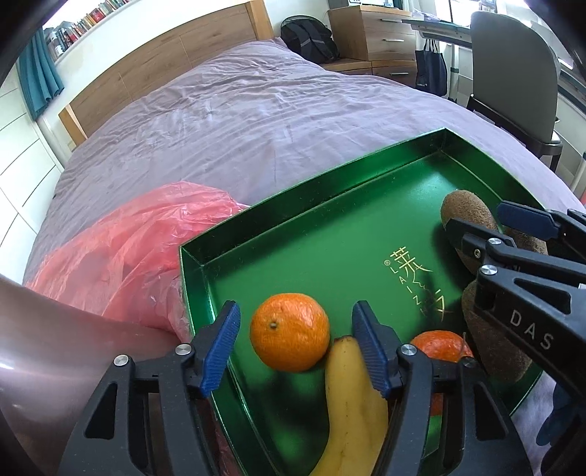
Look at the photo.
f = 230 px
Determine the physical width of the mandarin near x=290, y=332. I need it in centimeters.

4.3 centimeters.

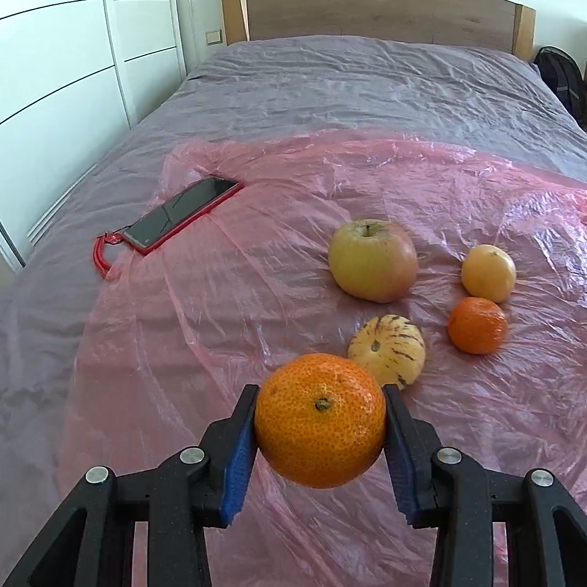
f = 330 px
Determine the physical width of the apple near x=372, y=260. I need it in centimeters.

7.2 centimeters.

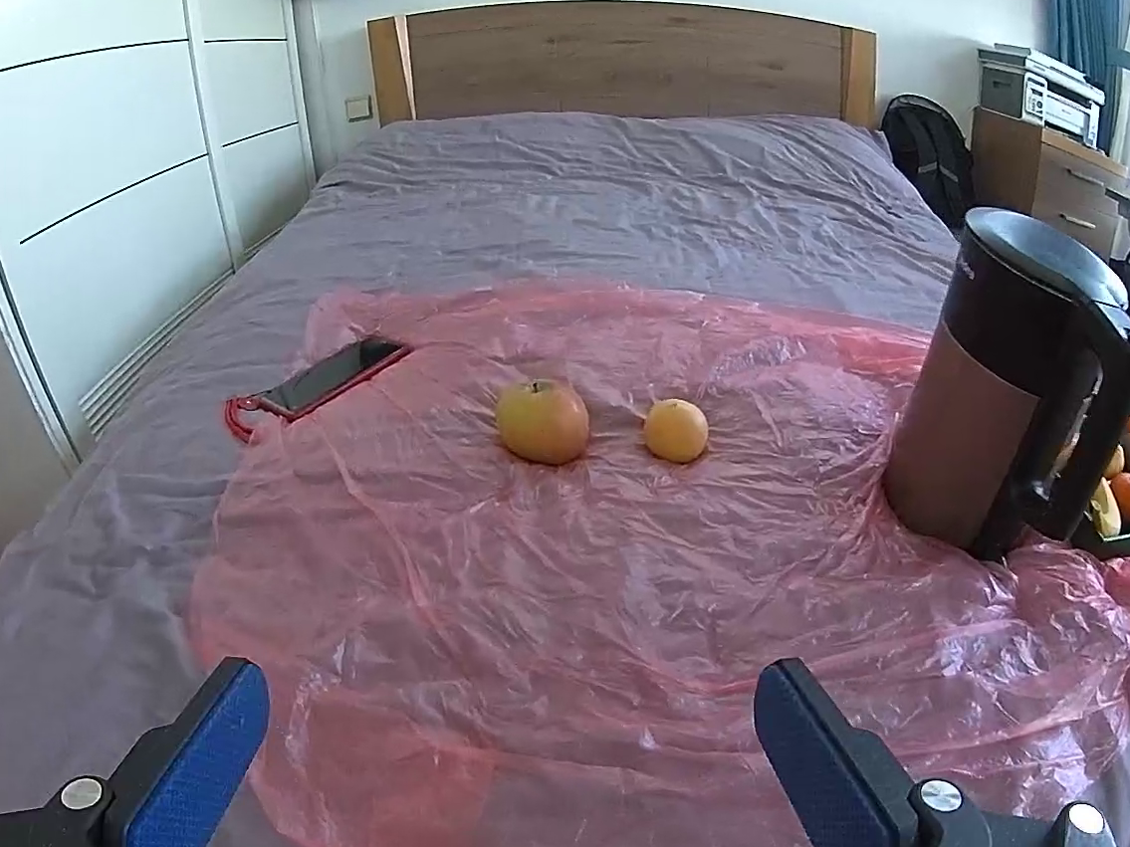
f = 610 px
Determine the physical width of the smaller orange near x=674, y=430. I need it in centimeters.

5.2 centimeters.

